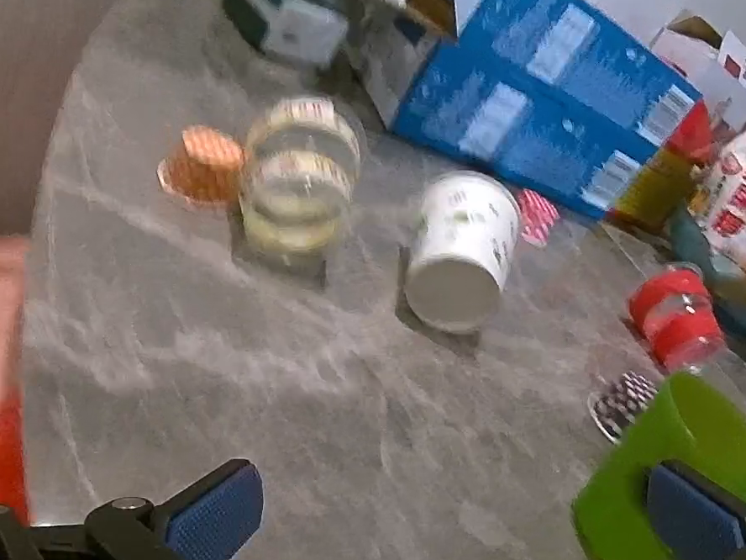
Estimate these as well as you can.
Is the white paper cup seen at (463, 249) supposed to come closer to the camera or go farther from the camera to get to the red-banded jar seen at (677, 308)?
farther
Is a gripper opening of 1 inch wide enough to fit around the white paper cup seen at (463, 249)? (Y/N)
N
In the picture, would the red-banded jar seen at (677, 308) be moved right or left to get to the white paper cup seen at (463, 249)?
left
